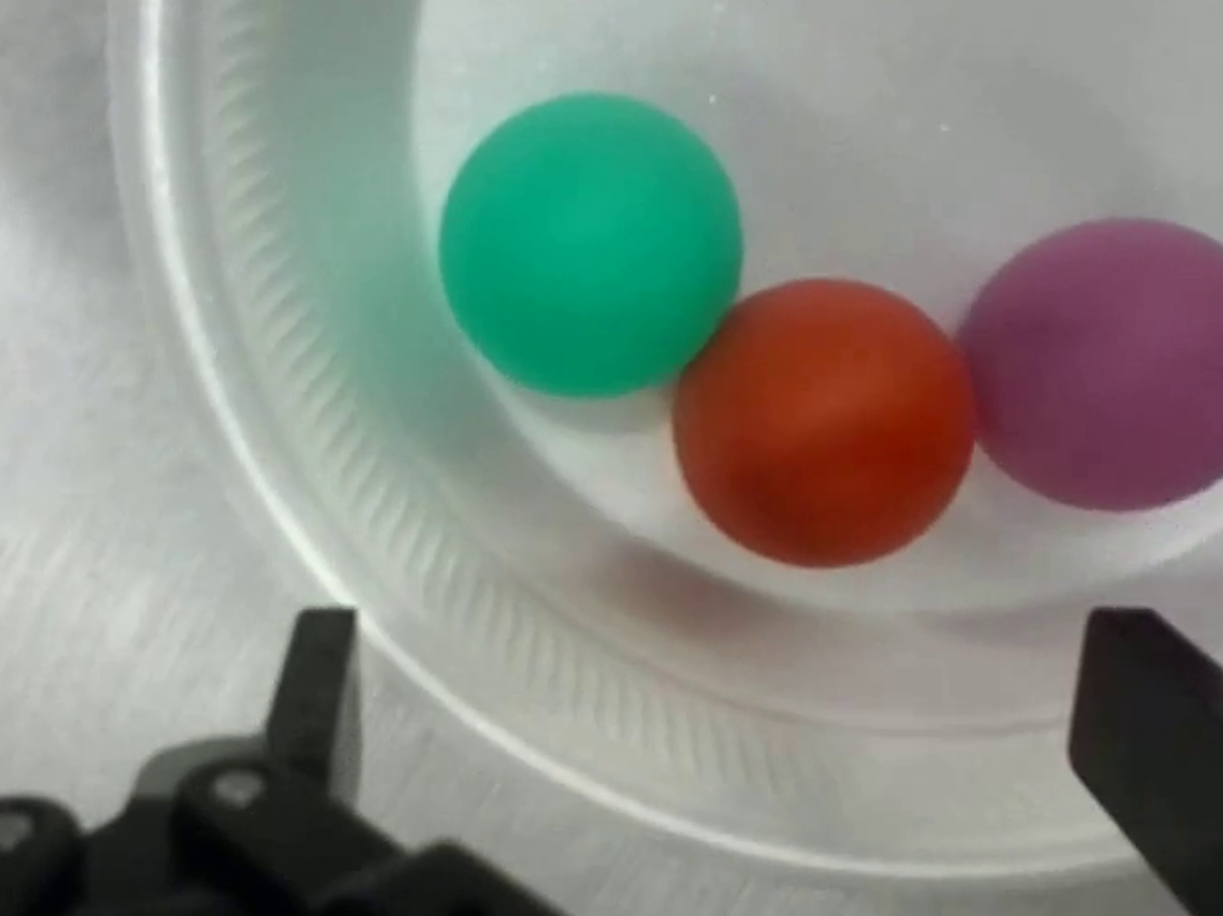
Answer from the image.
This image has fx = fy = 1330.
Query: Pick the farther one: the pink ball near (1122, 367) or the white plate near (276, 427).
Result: white plate
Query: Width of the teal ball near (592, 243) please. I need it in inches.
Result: 1.6
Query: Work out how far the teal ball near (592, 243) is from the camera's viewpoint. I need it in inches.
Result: 6.6
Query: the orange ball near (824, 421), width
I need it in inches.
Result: 1.5
